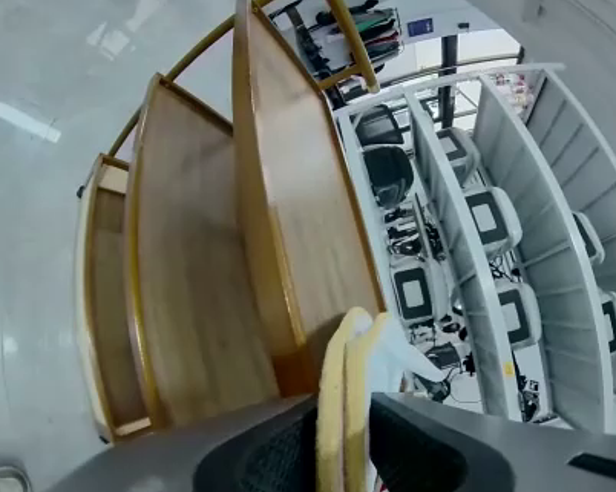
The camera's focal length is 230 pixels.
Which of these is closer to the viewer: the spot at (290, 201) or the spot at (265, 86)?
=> the spot at (290, 201)
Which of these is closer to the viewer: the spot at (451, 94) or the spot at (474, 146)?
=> the spot at (474, 146)
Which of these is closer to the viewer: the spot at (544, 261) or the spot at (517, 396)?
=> the spot at (517, 396)
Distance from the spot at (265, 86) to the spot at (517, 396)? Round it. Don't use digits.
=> one hundred nine centimetres
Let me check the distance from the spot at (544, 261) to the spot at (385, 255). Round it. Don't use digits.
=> eighty-five centimetres
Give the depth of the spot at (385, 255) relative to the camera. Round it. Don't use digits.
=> one hundred eight centimetres
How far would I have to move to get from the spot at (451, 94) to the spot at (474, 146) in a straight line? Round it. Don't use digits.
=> five hundred nineteen centimetres
